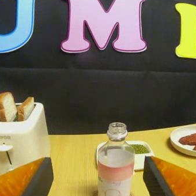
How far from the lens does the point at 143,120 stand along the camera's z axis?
2.605 feet

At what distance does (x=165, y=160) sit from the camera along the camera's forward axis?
46.4 cm

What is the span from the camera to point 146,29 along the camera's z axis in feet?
2.321

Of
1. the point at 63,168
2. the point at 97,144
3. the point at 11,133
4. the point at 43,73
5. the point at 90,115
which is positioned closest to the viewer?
the point at 11,133

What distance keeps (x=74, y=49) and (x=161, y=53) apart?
0.365 meters

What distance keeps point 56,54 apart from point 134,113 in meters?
0.412

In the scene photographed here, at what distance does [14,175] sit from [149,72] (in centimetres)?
71.6

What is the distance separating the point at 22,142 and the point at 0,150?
0.046 metres

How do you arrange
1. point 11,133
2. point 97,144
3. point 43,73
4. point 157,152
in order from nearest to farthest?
point 11,133, point 157,152, point 97,144, point 43,73

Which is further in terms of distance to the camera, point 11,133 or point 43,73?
point 43,73

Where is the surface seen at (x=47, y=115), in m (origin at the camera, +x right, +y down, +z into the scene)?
(-0.190, 0.078, 0.695)

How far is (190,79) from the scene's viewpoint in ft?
2.665

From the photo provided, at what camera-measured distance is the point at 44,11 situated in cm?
60.6

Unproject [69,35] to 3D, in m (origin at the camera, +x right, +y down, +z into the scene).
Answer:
(-0.105, -0.258, 0.645)

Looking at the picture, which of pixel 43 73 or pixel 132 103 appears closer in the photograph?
pixel 43 73

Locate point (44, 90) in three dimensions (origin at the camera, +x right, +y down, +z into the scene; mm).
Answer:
(-195, -30, 672)

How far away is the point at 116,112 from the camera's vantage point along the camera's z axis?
2.474 feet

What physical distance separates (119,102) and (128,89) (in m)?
0.072

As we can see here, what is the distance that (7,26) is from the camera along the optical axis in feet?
1.937

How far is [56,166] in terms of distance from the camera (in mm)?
444

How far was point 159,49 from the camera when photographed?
0.741m

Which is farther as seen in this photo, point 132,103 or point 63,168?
point 132,103

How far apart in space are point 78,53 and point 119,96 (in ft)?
0.811
